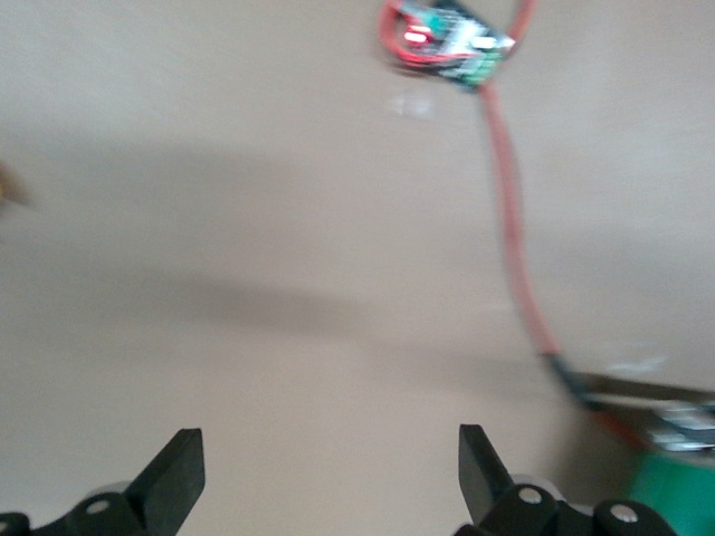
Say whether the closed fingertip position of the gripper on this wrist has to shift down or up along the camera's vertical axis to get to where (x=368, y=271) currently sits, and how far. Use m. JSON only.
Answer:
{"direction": "up", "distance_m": 0.063}

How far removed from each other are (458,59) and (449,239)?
0.108 metres

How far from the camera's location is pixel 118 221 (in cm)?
27.4

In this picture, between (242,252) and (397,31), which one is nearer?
(397,31)

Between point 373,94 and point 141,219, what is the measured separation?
0.544ft

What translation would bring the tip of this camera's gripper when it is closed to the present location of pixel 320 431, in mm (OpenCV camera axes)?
(-20, 56, 158)

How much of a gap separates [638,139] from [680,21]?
0.222 ft

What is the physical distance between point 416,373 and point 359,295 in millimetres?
73

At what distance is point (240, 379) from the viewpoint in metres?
0.308

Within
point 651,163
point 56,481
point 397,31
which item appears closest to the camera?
point 397,31

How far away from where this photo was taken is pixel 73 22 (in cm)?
24.3

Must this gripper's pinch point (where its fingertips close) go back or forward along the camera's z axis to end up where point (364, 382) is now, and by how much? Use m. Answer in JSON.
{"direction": "forward", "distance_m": 0.149}

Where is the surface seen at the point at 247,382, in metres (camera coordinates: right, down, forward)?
(-0.081, 0.078, 0.309)

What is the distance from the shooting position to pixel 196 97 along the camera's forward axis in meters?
0.257

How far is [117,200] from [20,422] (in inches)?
7.23

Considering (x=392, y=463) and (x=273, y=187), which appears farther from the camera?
(x=392, y=463)

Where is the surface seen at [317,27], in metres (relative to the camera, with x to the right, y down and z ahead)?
(-0.025, -0.142, 0.249)

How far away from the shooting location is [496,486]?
114 millimetres

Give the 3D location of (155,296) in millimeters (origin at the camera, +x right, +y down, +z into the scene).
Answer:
(-138, 16, 289)

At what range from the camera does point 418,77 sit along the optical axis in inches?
10.19

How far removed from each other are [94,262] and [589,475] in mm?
399

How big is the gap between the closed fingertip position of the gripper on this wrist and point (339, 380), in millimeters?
148

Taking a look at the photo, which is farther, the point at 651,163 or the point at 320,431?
the point at 320,431

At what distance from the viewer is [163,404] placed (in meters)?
0.311

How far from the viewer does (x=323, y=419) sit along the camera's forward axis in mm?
320

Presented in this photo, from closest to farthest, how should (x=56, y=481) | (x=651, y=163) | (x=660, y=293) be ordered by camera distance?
(x=651, y=163), (x=660, y=293), (x=56, y=481)

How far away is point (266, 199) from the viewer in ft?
0.902
